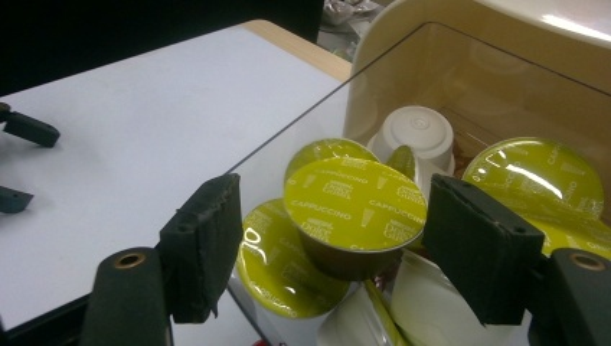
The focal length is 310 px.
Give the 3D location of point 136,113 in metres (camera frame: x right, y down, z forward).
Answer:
(-0.201, -0.071, 0.372)

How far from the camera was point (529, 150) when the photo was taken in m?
0.138

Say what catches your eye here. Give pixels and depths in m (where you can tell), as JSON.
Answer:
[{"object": "white capsule", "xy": [417, 133], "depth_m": 0.163}, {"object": "clear panel", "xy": [303, 123]}]

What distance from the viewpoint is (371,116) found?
0.607 feet

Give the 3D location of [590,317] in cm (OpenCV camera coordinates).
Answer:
(4.5, 2.3, 5.0)

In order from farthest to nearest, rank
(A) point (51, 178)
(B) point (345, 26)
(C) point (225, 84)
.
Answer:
(B) point (345, 26) > (C) point (225, 84) > (A) point (51, 178)

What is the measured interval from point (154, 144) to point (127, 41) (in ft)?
0.975

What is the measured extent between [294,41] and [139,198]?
38.0cm

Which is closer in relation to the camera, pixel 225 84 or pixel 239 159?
pixel 239 159

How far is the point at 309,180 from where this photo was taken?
12.2 centimetres

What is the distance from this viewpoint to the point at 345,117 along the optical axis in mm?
176

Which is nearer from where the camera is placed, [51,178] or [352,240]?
[352,240]

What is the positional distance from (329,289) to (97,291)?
8.7 cm

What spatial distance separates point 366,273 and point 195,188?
23.1 cm

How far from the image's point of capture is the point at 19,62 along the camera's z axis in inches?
17.34

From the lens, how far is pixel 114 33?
50.5 centimetres

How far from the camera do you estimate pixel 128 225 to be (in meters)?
0.271

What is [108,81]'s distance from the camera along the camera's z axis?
0.408 meters
